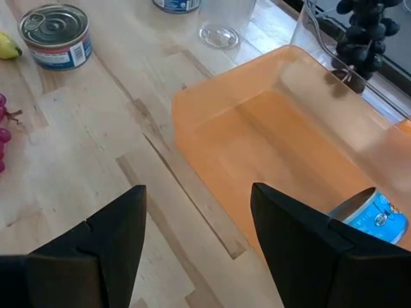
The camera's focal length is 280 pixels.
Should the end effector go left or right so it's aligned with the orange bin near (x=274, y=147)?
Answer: right
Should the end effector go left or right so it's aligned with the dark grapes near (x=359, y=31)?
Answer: right
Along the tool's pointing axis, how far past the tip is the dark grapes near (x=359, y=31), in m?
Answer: 0.240 m
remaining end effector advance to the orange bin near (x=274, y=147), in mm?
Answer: 222 mm
